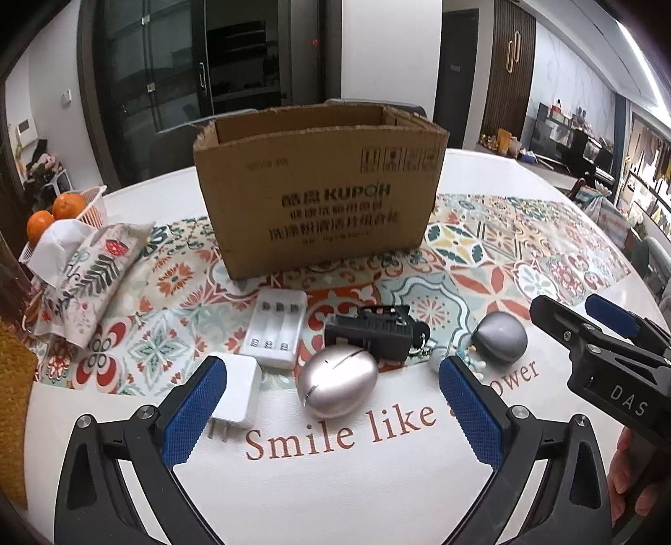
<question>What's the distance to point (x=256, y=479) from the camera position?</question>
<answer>Around 13.9 cm.</answer>
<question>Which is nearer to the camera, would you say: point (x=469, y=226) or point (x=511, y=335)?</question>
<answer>Going with point (x=511, y=335).</answer>
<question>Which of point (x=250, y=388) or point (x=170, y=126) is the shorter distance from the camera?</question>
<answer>Going with point (x=250, y=388).</answer>
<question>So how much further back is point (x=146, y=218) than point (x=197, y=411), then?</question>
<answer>Just about 30.3 cm.</answer>
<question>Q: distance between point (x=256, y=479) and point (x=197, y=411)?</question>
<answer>Best guess: 10.9 cm.</answer>
